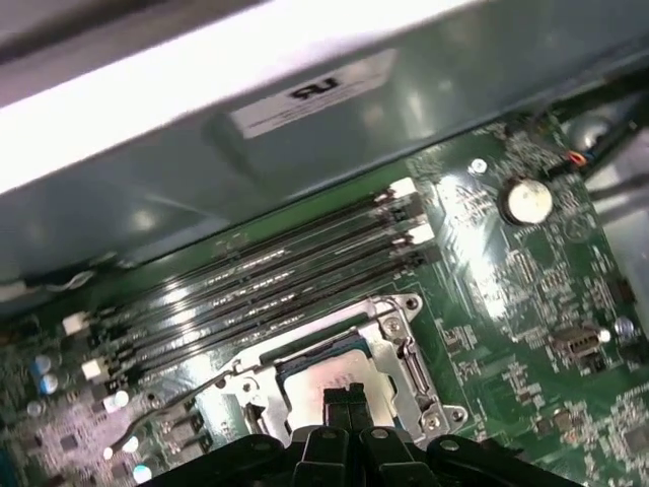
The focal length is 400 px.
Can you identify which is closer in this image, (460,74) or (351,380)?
(460,74)

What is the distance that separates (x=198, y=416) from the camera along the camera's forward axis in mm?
182

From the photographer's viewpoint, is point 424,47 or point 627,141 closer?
point 424,47

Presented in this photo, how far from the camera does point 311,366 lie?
176 millimetres

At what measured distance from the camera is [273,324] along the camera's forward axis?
0.596 feet

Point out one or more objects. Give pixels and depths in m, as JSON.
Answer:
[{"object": "coin battery", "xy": [528, 201], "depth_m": 0.179}]

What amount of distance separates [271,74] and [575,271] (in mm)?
180

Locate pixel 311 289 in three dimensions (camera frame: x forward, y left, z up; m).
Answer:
(0.182, 0.005, -0.019)

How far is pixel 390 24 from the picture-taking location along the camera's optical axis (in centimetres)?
6.1

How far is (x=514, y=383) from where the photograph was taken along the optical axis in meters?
0.185

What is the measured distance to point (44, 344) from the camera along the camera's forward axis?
0.182 metres

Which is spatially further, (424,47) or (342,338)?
(342,338)

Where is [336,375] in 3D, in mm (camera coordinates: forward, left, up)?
(176, -6, -56)

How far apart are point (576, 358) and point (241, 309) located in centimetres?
15.6

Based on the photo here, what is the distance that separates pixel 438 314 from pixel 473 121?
0.088 metres

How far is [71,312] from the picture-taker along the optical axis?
18.2cm

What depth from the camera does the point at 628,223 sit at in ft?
0.657

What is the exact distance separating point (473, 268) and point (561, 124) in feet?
0.297
